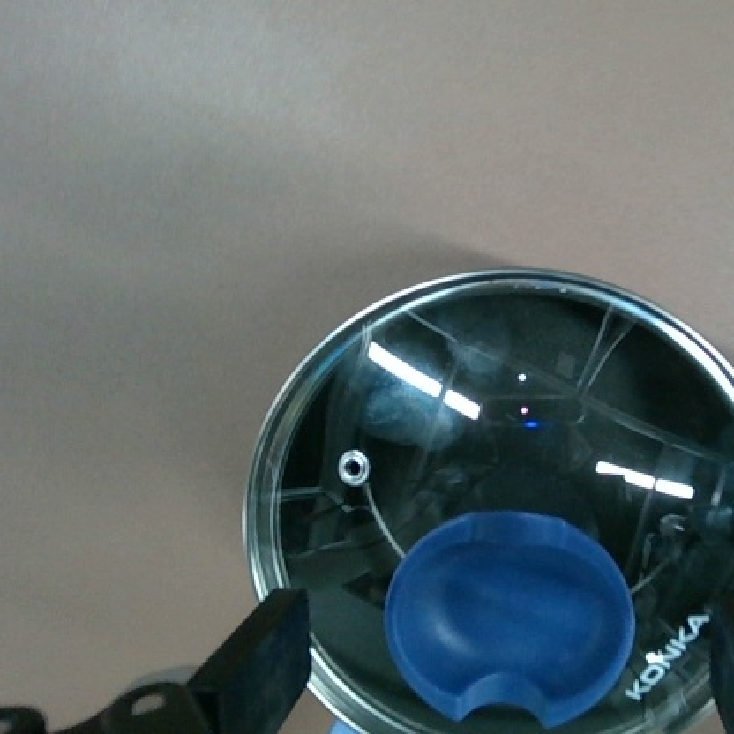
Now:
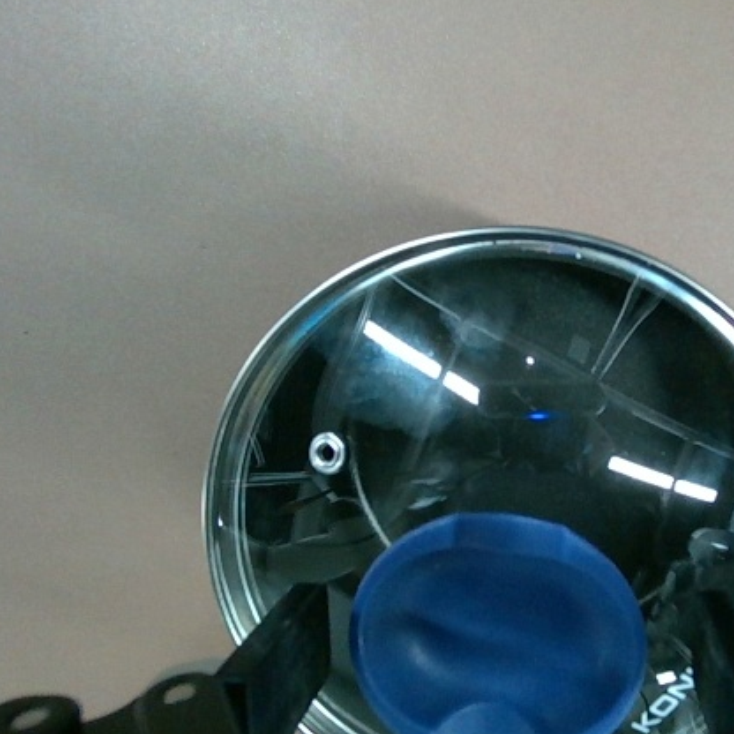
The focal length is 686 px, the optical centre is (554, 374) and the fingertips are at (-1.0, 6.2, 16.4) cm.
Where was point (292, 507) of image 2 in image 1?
[308, 519]
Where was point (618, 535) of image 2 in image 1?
[607, 528]
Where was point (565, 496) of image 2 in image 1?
[559, 496]
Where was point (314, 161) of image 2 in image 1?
[321, 206]
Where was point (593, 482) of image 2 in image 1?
[583, 484]
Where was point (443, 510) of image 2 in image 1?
[457, 511]
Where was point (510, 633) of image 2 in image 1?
[520, 613]
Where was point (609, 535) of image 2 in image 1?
[600, 528]
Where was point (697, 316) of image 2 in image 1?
[668, 338]
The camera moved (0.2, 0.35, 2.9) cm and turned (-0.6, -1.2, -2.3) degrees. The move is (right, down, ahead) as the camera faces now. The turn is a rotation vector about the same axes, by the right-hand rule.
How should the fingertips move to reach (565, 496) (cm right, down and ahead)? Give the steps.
Match in image 1: (559, 496)
Lens distortion: small
With the camera's turn undone = (559, 496) rotated by (0.6, 1.2, 2.3) degrees = (569, 489)
Shift in y = 489 - 496 = -7 px, too small to triangulate
Estimated depth ~ 24.8 cm
Right of the camera = (x - centre x) * depth / focal length = (565 - 554) * 24.8 / 686 = 0.4 cm
Down from the camera = (y - centre y) * depth / focal length = (496 - 374) * 24.8 / 686 = 4.4 cm
From the fingertips = (right, down, depth) - fingertips = (0.4, 4.4, 24.8) - (-1.0, 6.2, 16.4) = (1.4, -1.8, 8.4) cm
Would closing now pinch that exact spot? no
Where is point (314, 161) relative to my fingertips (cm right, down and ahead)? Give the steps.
Match in image 1: (321, 206)
Lens distortion: small
With the camera's turn undone = (321, 206) rotated by (0.6, 1.2, 2.3) degrees = (343, 191)
Shift in y = 191 - 161 = 30 px
Pixels from centre = 191 - 374 = -183 px
Depth = (focal length * move down - pixels from centre * move ahead) / shift = (686 * 0.35 - (-183) * 2.9) / 30 = (240.1 - (-530.7)) / 30 = 770.8 / 30 = 25.7 cm
Right of the camera = (x - centre x) * depth / focal length = (314 - 554) * 25.7 / 686 = -9.0 cm
Down from the camera = (y - centre y) * depth / focal length = (161 - 374) * 25.7 / 686 = -8.0 cm
From the fingertips = (right, down, depth) - fingertips = (-9.0, -8.0, 25.7) - (-1.0, 6.2, 16.4) = (-8.0, -14.2, 9.3) cm
Would closing now pinch that exact spot? no
